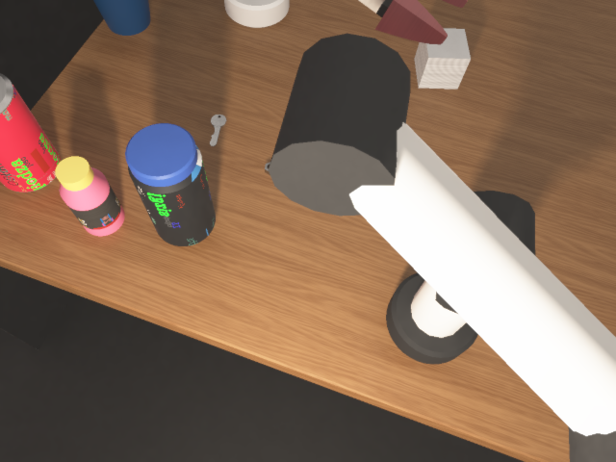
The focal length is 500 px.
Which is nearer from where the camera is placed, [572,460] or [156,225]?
[572,460]

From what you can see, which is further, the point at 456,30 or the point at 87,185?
the point at 456,30

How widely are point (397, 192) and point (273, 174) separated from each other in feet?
0.210

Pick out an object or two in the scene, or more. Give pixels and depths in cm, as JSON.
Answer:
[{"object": "bottle", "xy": [89, 196], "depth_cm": 47.3}, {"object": "jar", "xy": [171, 183], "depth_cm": 42.4}, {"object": "cube", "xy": [443, 62], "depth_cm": 61.0}, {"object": "key", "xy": [218, 126], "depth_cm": 60.2}]

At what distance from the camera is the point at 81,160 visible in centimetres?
46.4

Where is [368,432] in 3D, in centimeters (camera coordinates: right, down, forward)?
(14.8, 49.6, 123.2)

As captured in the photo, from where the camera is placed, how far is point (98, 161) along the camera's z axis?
574mm

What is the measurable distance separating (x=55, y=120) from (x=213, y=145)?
19.3 centimetres

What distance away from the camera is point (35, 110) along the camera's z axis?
603mm

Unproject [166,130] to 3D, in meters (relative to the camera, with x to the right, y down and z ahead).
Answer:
(-0.123, -0.088, 0.436)

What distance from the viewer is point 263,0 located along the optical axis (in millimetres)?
659

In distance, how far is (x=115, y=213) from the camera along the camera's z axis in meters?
0.518

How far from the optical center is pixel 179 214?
1.524 feet

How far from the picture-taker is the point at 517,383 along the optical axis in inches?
18.95

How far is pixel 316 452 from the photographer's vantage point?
1.205 meters

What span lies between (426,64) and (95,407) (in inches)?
43.65

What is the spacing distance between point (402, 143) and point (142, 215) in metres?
0.374

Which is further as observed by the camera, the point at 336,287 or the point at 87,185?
the point at 336,287
